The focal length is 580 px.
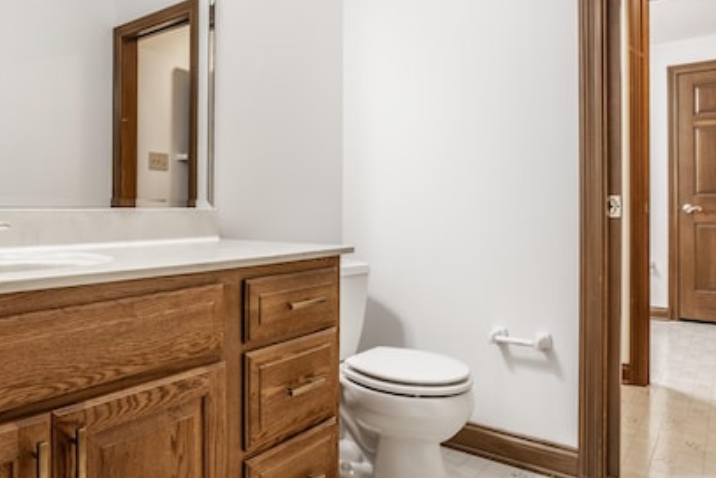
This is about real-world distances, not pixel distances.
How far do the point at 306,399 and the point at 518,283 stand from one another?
947 millimetres

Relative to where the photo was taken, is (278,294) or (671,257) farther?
(671,257)

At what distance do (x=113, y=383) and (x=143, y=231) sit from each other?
757 millimetres

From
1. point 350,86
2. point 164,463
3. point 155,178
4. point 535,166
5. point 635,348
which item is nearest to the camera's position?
point 164,463

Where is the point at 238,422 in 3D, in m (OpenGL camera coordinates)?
(-0.26, -0.39, -1.23)

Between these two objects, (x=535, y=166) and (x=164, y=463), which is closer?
(x=164, y=463)

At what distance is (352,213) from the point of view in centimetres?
242

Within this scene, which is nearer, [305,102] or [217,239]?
[217,239]

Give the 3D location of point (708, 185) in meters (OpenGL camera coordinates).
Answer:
(2.61, 0.41, -4.64)

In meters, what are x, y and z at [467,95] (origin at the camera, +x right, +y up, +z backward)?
(0.39, 0.52, -2.11)

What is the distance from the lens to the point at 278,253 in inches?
52.1

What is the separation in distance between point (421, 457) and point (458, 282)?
656mm

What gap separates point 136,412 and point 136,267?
0.84 feet

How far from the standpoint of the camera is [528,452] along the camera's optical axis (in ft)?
6.64

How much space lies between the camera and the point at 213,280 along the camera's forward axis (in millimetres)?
1164

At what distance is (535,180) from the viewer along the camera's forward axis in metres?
2.00

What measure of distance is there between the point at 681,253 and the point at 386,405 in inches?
154

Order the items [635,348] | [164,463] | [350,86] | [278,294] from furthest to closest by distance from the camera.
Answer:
1. [635,348]
2. [350,86]
3. [278,294]
4. [164,463]

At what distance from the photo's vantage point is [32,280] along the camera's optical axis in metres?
0.82

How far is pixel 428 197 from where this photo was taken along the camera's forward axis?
222 centimetres

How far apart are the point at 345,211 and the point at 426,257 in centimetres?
41

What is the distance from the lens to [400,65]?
7.41ft

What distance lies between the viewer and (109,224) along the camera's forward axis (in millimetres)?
1548
